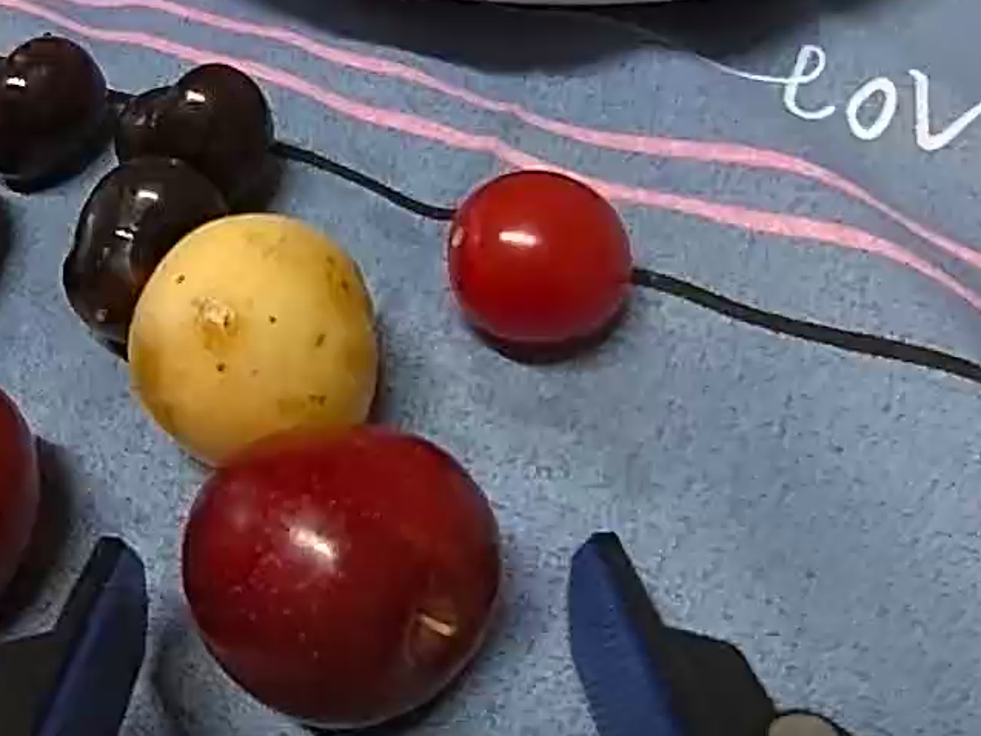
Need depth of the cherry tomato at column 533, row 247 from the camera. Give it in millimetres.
Estimated at 144 mm.
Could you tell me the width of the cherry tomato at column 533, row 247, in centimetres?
I'd estimate 2.9 cm.
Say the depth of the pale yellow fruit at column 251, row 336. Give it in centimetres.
It's roughly 12.5 cm from the lens.
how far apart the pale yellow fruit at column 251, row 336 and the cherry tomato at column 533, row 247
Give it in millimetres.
I'd say 47 mm.
